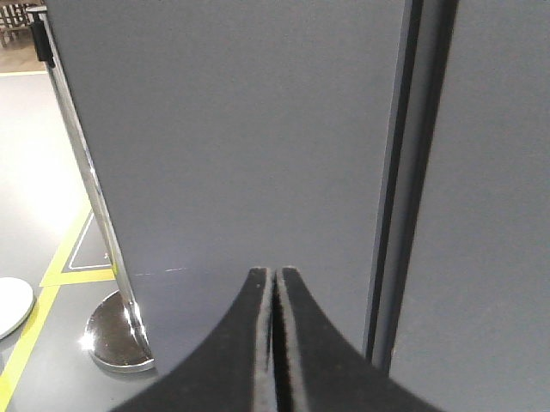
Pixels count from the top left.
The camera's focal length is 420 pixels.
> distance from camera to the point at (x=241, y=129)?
It's roughly 50.8 cm from the lens.
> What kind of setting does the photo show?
It shows an indoor space with a smooth floor and large upright panels.
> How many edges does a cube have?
Twelve edges
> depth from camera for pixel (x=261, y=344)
That's 7.9 cm.
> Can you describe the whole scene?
Large plain grey panels fill most of the view, with a dark vertical strip towards the right. On the left, a slim metal pole rises from a shiny round base, near yellow lines on a pale floor. A dark gripper reaches in from the bottom edge.
